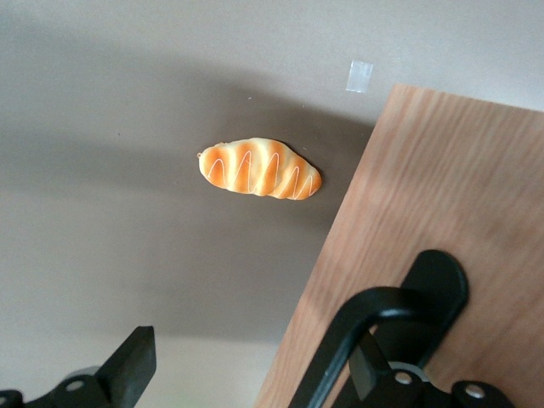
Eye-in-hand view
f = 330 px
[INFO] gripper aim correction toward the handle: Right by 4.9 cm, then up by 2.1 cm
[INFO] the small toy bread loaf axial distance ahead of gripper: 18.3 cm
